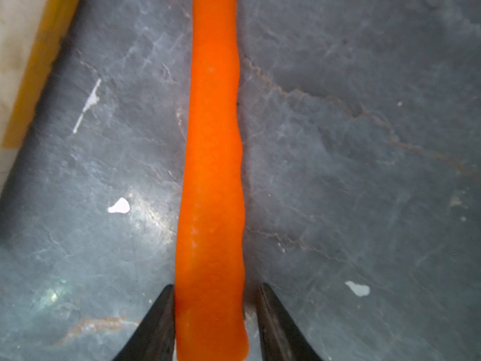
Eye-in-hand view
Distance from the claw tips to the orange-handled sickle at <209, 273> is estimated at 2.5 cm.
